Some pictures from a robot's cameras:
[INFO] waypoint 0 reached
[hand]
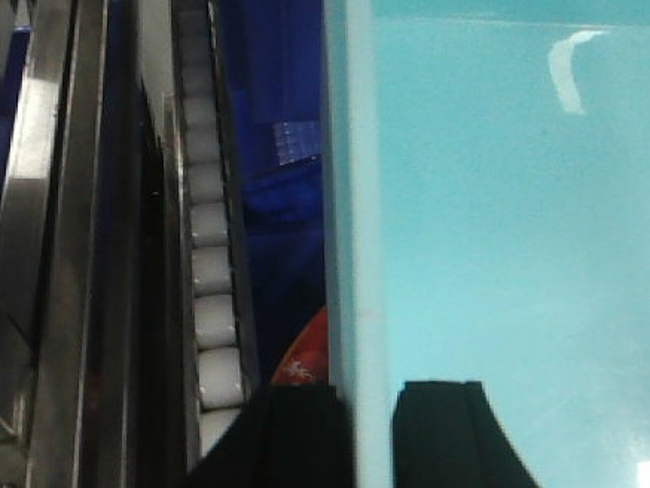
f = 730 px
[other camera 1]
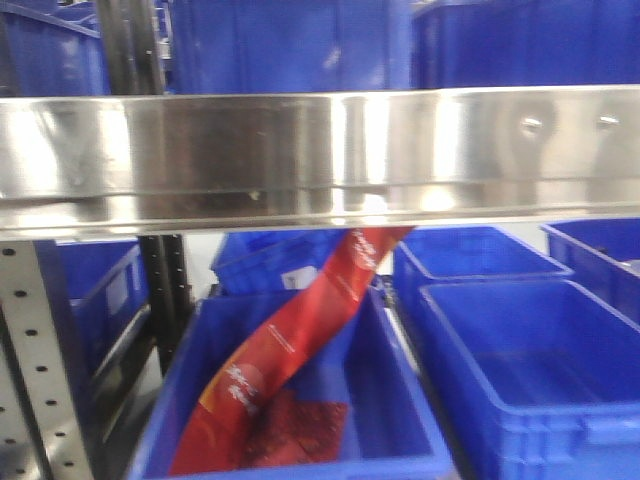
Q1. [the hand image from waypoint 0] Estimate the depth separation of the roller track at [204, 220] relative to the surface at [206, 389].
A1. About 65 millimetres.

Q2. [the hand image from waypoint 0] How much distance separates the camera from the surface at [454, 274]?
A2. The depth is 213 millimetres.

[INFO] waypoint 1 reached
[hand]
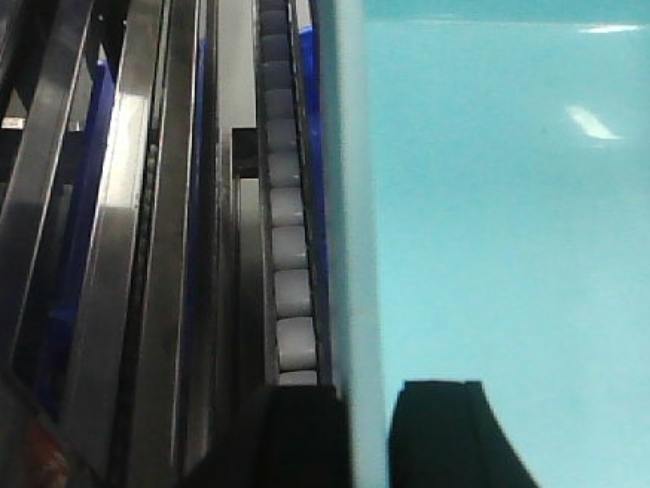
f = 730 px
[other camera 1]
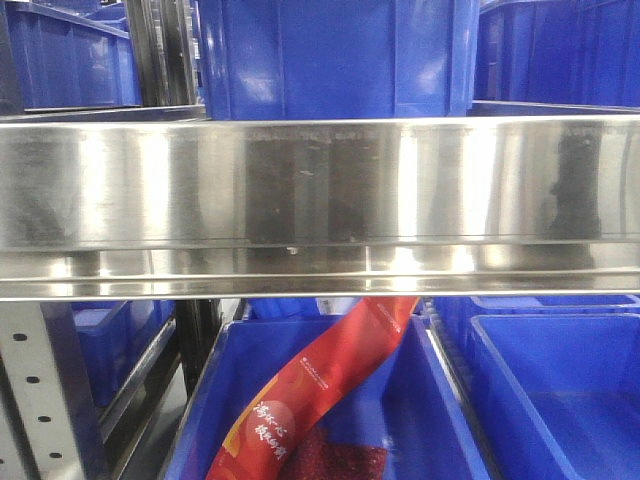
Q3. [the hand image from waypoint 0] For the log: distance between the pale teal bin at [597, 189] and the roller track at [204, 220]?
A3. I'd say 300 millimetres.

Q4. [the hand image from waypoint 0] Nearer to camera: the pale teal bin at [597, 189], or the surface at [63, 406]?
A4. I'd say the pale teal bin at [597, 189].

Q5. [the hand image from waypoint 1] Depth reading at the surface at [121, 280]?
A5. About 452 millimetres.

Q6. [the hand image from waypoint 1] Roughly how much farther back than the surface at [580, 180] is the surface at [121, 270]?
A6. 247 millimetres.

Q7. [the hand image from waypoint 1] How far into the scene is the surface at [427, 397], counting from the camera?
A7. It's roughly 99 millimetres from the lens.

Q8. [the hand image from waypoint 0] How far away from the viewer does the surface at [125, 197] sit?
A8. About 457 millimetres from the camera.

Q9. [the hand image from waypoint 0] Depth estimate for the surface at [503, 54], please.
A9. 225 millimetres or so.

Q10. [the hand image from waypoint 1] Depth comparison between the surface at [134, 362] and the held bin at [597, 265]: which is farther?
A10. The surface at [134, 362] is further.

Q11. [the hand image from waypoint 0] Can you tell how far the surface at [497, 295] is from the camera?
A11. That's 209 millimetres.

